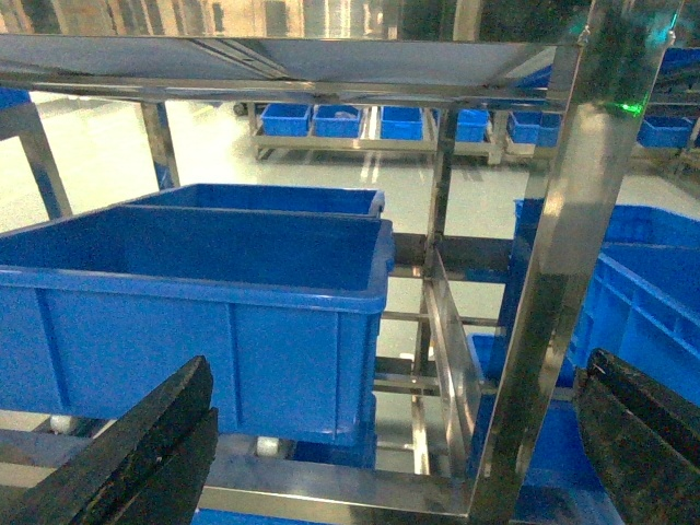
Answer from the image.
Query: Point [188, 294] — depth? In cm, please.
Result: 38.3 centimetres
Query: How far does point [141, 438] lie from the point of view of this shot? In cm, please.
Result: 7.3 centimetres
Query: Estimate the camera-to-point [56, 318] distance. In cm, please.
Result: 42.5 centimetres
